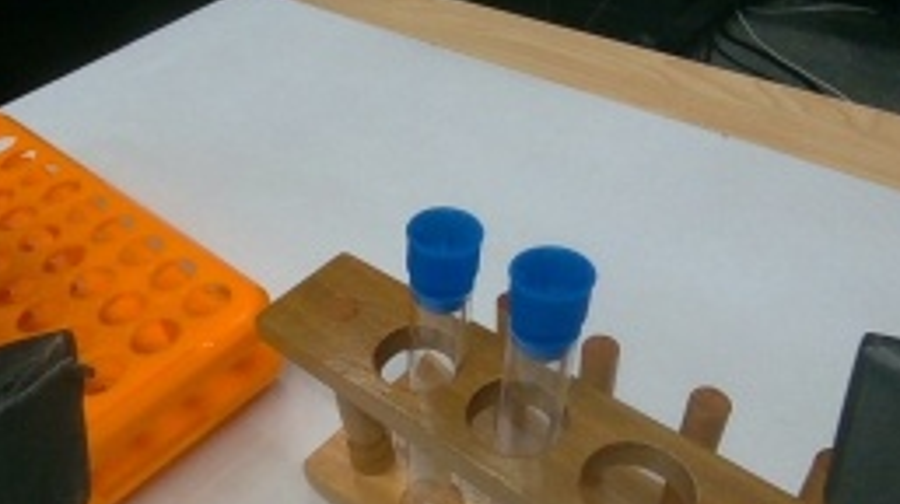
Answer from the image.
<question>Assuming grippers parked at each side edge of the image and the closer one picks things up, will the left gripper pick up the orange rack seen at <47, 253>? Return JSON.</question>
<answer>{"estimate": "yes"}</answer>
<question>Could the gripper sweep through the whole right half of the photo and hit the part of the orange rack seen at <47, 253>? Return JSON.</question>
<answer>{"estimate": "no"}</answer>
